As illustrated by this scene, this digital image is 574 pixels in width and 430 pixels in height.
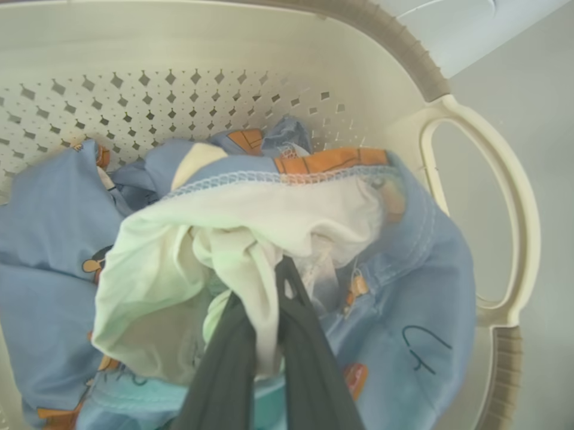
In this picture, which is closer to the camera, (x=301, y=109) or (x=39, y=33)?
(x=39, y=33)

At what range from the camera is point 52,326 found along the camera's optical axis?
0.128 m

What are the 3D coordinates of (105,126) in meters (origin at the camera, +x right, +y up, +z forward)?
(-0.084, 0.041, 0.132)

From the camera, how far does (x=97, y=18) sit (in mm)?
87

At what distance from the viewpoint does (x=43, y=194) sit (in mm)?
136

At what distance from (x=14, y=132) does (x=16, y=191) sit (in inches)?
1.42

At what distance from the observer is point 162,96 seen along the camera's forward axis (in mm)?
129

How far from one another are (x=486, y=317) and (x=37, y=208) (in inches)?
8.45

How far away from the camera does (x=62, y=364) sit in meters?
0.129

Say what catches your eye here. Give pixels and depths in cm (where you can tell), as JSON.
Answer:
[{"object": "basket", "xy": [74, 107], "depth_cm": 11.5}, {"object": "clothes", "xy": [253, 209]}]

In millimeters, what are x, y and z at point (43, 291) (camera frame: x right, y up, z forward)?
(-110, -35, 128)

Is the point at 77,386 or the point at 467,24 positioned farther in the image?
the point at 467,24

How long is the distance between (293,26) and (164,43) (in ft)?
0.166

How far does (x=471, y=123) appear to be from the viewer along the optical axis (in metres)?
0.125

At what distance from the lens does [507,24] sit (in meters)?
0.209

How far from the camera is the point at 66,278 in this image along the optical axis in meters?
0.132

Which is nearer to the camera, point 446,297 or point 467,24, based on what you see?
point 446,297

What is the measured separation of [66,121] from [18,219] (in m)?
0.053
